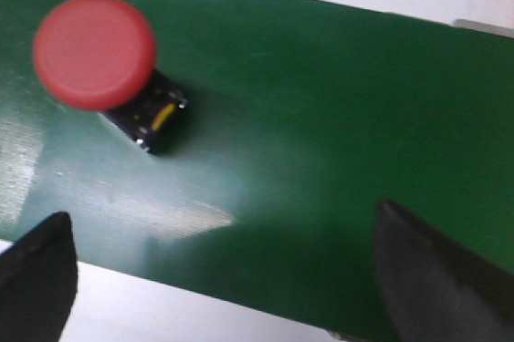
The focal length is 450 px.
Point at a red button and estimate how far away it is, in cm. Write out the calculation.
Pixel: (95, 42)
Edge pixels: (33, 52), (154, 52)
Span in the image = 154 - 33 = 121 px
True span ~ 3.8 cm
Distance = focal length * true span / span in the image = 450 * 3.8 / 121 = 14.1 cm
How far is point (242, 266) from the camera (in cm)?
19.7
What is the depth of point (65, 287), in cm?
10.6
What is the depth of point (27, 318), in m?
0.089
